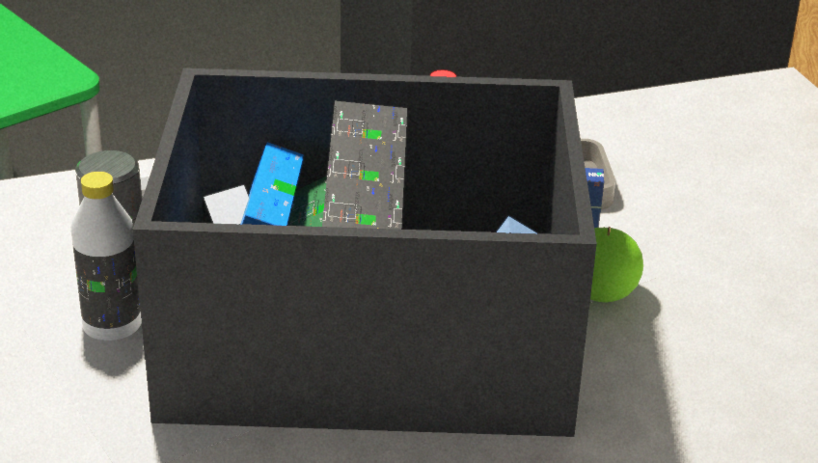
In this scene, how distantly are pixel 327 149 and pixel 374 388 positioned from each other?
30.5cm

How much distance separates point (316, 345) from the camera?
1.351 m

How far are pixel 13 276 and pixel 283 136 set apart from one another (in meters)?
0.330

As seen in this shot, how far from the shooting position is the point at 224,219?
4.888ft

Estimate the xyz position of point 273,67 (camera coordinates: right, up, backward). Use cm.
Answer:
(-32.0, 38.8, -351.4)

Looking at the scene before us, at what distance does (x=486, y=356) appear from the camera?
1354 mm

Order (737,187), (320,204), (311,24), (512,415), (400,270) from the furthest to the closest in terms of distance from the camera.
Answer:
(311,24) > (737,187) > (320,204) > (512,415) > (400,270)

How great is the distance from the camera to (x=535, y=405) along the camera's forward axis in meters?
1.385

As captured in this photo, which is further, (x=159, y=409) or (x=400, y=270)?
(x=159, y=409)

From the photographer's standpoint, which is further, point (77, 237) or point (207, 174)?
point (207, 174)

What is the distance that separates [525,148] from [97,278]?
1.506 ft

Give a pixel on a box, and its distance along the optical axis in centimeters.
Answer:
(273,187), 146.1 centimeters

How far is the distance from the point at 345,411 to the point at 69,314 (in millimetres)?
338

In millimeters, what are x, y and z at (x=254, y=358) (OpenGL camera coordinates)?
(-141, -116, -1360)

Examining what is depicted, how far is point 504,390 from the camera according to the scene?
137.6cm

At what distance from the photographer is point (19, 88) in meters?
2.441

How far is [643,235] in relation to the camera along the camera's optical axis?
1694 mm

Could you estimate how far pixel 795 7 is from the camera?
9.520 feet
